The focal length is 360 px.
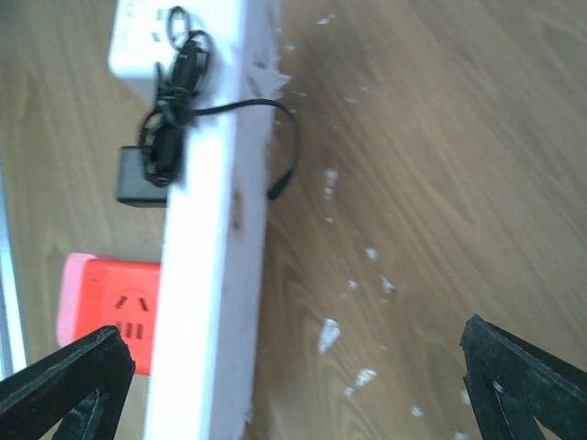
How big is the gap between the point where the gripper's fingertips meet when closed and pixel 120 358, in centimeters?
4.5

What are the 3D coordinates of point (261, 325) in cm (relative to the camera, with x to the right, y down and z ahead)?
(-2.3, 7.2, 24.7)

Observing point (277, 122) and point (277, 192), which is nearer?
point (277, 192)

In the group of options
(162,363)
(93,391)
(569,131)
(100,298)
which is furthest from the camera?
(569,131)

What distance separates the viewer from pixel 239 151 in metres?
0.18

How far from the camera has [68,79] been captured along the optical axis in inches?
13.52

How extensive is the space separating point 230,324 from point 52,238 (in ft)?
0.66

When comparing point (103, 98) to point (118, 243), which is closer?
point (118, 243)

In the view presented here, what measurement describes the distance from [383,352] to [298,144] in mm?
166

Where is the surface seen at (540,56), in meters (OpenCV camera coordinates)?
(0.197, -0.133, 0.285)

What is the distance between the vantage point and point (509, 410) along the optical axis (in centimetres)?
8.0

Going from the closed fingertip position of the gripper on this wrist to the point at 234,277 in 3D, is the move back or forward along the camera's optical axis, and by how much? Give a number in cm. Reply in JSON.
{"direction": "forward", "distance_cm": 9.0}

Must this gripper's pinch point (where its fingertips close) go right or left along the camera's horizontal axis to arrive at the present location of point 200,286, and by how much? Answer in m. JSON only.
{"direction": "left", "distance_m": 0.044}

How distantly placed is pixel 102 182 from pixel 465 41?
32.8 centimetres

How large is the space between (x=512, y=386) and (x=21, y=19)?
20.40 inches

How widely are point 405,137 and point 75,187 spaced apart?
276 mm

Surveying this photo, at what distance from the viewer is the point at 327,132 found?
0.945 feet

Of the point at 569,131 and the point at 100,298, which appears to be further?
the point at 569,131

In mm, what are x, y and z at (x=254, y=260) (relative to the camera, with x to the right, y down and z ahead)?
(-25, 24, 221)

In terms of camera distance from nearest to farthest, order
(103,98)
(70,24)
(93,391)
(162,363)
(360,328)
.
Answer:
1. (93,391)
2. (162,363)
3. (360,328)
4. (103,98)
5. (70,24)

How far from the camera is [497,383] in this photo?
80 mm

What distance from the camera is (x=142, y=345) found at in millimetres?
187

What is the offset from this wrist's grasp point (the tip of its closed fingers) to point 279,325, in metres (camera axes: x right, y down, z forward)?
(-0.011, 0.039, 0.150)

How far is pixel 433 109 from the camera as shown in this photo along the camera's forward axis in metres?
0.28

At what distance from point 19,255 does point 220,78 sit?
0.791 feet

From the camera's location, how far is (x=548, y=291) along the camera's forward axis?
0.23 m

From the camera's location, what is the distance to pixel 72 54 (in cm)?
35.3
